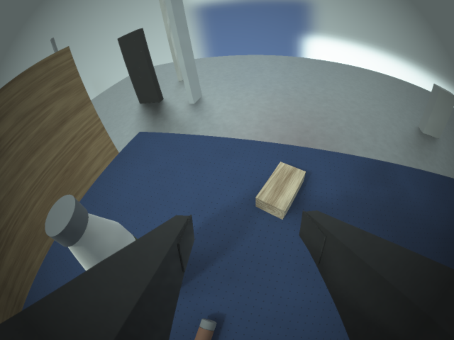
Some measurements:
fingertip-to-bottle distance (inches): 4
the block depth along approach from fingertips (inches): 5
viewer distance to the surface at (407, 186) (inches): 8
